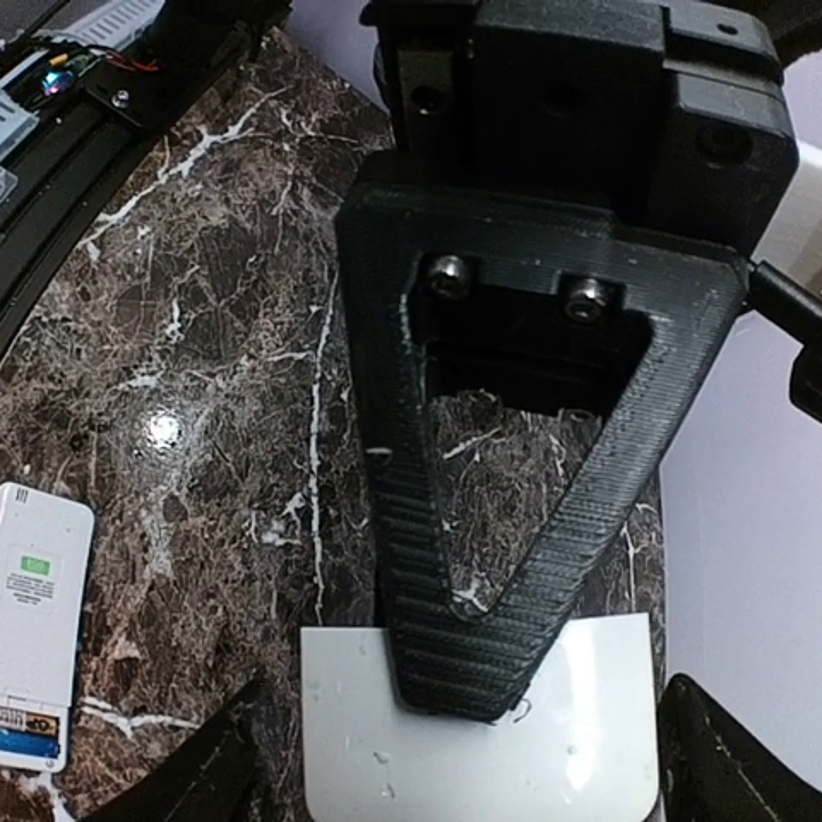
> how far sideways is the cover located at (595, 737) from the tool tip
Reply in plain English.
For the fingers to line up with the cover located at (595, 737), the hand should shift 18 mm right.
